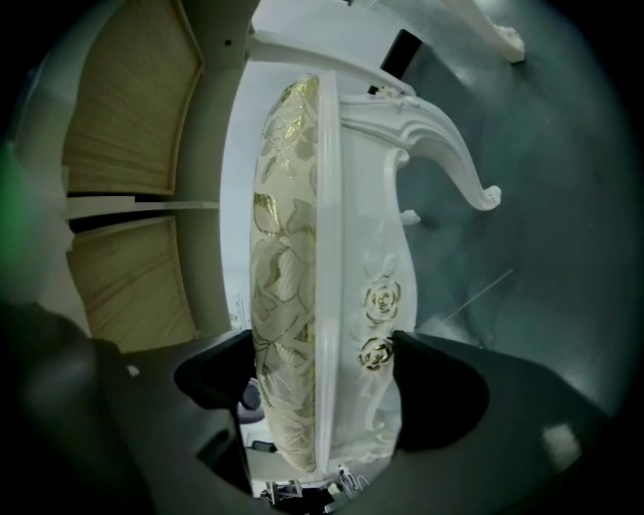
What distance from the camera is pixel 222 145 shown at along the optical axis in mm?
258

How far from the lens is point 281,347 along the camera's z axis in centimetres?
7.0

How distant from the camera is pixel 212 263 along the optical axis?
31.6 cm

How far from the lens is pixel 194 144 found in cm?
20.8

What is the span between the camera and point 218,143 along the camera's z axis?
0.811 feet

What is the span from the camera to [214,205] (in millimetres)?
287

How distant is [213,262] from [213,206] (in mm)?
127

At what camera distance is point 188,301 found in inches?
11.64

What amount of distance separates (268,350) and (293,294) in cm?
3.5

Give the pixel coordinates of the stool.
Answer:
(301, 250)

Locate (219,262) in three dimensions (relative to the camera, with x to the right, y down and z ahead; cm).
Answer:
(-24.3, 1.0, 33.4)

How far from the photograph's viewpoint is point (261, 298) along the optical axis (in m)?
0.07

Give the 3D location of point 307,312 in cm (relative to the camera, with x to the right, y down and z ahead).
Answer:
(-0.6, 2.7, 7.2)

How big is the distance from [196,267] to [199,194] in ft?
0.52
